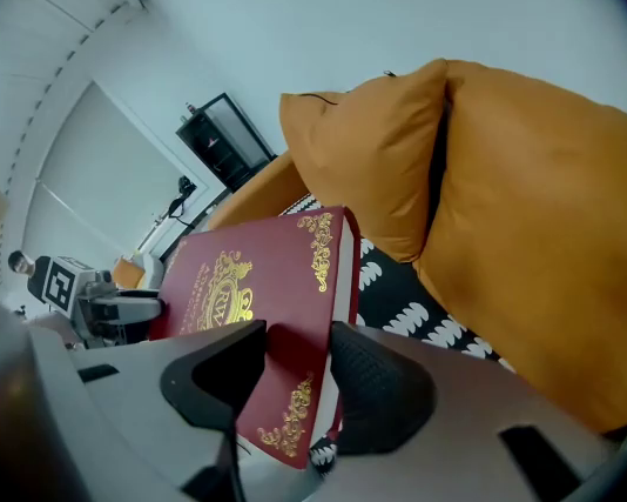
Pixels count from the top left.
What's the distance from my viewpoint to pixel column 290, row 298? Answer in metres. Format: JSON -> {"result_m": 0.107}
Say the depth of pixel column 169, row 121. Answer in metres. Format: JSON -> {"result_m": 1.397}
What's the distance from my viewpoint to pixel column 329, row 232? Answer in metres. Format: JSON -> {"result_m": 0.113}
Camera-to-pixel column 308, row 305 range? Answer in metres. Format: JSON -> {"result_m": 0.103}
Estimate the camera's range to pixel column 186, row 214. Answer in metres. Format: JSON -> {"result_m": 2.169}
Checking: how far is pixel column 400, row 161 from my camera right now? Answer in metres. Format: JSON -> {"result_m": 0.196}
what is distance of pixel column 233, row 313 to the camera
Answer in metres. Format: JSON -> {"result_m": 0.118}
